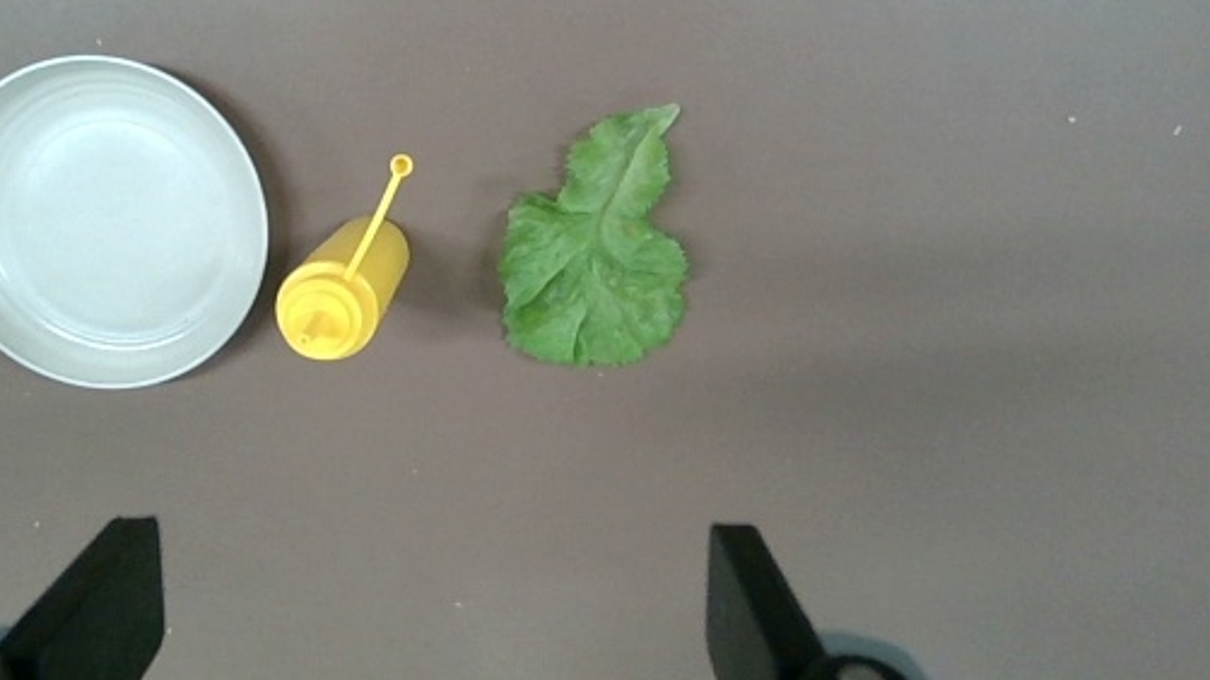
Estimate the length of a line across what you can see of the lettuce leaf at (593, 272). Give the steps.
True span ≈ 14.0 cm
Opposite edges: (586, 136), (599, 365)
Span in pixels = √((599 - 586)² + (365 - 136)²) = 229 px
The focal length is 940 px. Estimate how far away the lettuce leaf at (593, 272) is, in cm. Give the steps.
Distance = focal length · true span / span in pixels = 940 · 14.0 / 229 = 57.5 cm
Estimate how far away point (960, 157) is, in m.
0.56
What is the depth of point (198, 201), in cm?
56.0
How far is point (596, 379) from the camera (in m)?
0.58
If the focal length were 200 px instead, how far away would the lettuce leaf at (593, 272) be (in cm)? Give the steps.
Distance = focal length · true span / span in pixels = 200 · 14.0 / 229 = 12.2 cm
